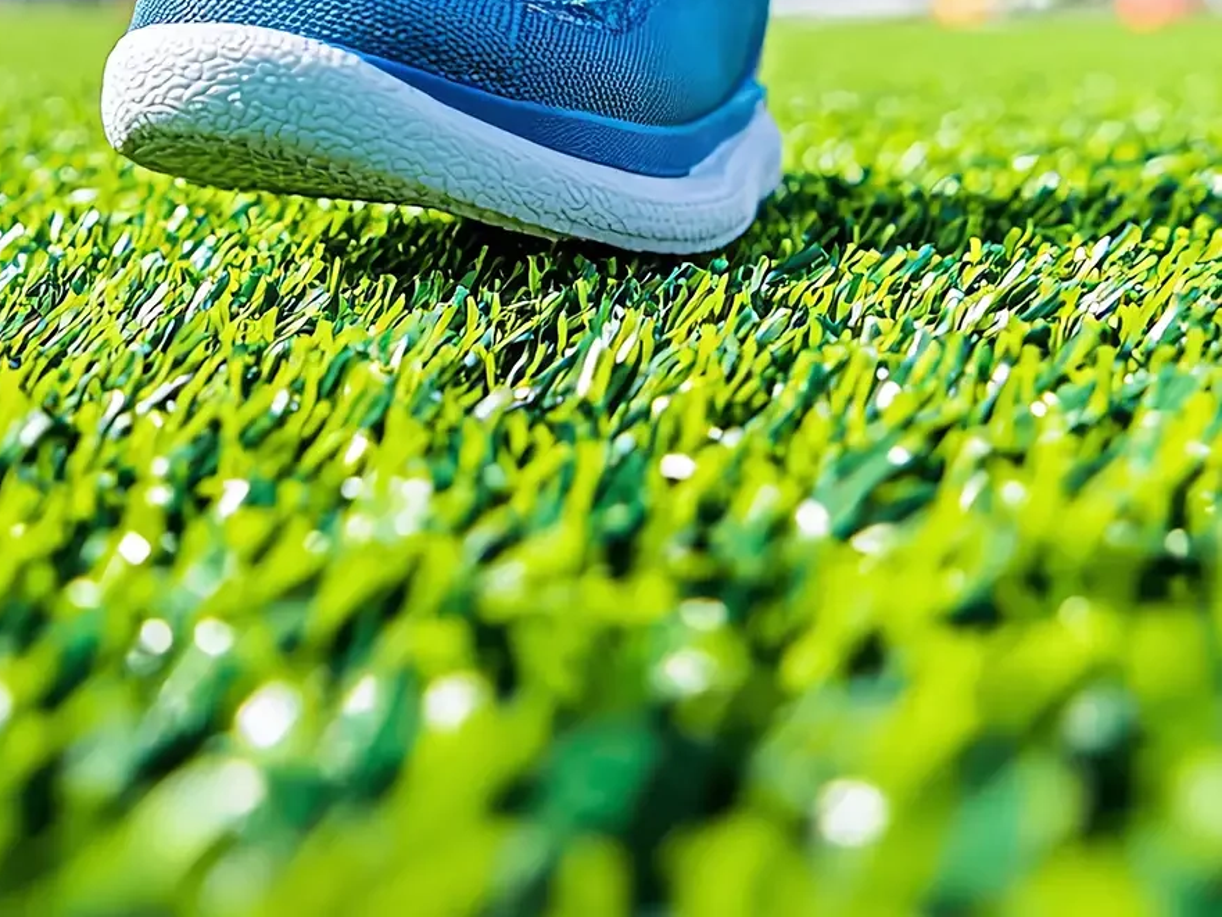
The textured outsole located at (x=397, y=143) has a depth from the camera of 18 in.
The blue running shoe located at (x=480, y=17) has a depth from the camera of 19 in.
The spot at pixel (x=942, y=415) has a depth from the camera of 15 in.
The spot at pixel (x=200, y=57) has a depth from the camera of 18 in.
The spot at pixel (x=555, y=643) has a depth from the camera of 12 in.
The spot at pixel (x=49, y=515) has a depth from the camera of 14 in.
